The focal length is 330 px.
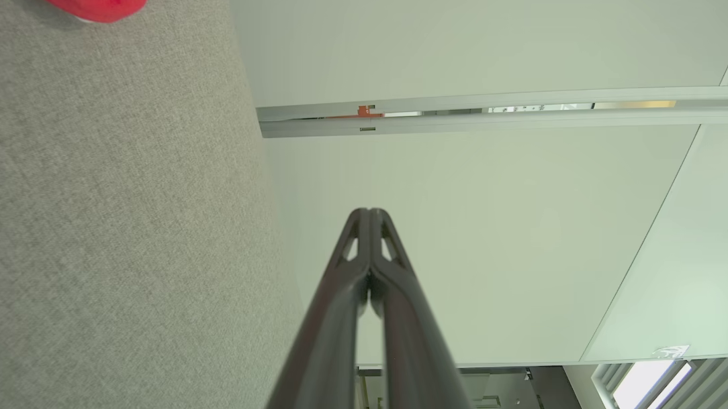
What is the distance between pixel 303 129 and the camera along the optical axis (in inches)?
28.82

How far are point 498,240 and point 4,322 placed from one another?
35.13 inches

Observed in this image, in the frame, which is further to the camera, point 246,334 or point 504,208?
point 504,208

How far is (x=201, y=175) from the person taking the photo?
9.84 inches

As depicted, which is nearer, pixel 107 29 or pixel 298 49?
pixel 107 29

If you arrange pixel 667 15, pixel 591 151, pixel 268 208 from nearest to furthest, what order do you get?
pixel 268 208, pixel 667 15, pixel 591 151

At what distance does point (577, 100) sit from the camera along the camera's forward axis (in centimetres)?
65.5

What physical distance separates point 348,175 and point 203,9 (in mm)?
541

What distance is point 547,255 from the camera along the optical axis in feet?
2.870

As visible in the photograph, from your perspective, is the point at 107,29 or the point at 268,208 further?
the point at 268,208

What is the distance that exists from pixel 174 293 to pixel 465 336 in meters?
1.038

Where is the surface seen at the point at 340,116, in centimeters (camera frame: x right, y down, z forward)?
(-5.0, -19.2, 71.2)

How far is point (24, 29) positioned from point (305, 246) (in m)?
0.806

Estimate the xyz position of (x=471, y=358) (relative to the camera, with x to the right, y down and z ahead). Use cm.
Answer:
(36.8, 52.7, 112.3)

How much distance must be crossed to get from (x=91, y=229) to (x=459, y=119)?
672mm

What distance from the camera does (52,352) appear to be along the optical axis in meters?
0.136

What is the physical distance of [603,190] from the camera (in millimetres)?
770

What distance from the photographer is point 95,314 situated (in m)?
0.157

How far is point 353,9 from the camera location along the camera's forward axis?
0.599 metres

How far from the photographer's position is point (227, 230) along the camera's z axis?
0.289m

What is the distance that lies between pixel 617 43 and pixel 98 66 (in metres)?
0.786

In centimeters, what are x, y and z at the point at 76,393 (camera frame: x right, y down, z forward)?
(-13.6, 9.0, 14.6)

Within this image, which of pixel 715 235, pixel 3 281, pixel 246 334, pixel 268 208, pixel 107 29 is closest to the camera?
pixel 3 281
